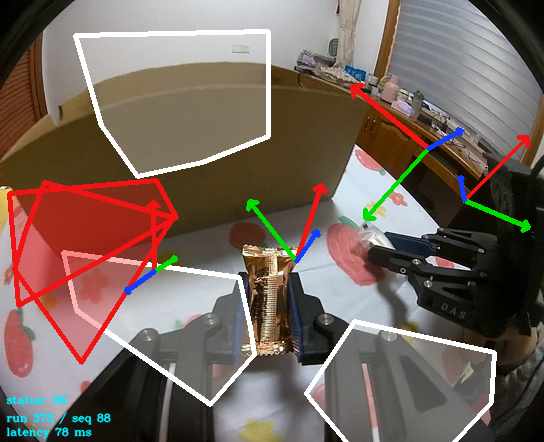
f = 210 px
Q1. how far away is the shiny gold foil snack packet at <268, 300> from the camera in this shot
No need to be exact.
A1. 4 inches.

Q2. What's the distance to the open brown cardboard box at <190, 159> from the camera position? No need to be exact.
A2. 5 inches.

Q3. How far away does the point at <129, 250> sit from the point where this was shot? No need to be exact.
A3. 6 inches.

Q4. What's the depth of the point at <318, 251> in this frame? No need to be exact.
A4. 7 inches.

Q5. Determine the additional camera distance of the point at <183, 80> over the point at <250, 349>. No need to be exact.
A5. 6 inches.

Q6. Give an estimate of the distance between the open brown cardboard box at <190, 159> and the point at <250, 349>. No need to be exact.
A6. 5 inches.

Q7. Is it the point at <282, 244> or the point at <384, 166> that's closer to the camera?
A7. The point at <282, 244>.

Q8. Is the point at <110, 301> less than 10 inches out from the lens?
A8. Yes.

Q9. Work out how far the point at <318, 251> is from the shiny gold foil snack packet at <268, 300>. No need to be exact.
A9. 3 inches.

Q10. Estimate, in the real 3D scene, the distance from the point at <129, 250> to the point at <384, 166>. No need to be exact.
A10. 58 inches.

